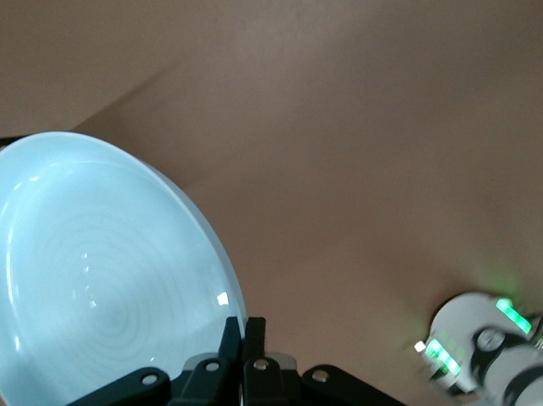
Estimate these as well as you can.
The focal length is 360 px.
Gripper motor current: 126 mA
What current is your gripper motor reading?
126 mA
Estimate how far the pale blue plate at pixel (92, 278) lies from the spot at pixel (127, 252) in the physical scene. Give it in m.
Looks like 0.030 metres.
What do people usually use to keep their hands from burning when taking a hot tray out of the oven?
Oven mitts
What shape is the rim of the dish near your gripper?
Rounded, like a circle or oval
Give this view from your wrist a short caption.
Gripper beside a shiny pale dish
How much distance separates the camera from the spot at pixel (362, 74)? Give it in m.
Roughly 0.579 metres.
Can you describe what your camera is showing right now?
A shiny, pale dish is right by my dark gripper, with a plain brownish surface behind it and a white device with glowing green lights off to the right.
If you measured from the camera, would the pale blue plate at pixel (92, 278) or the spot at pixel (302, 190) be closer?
The pale blue plate at pixel (92, 278) is closest.
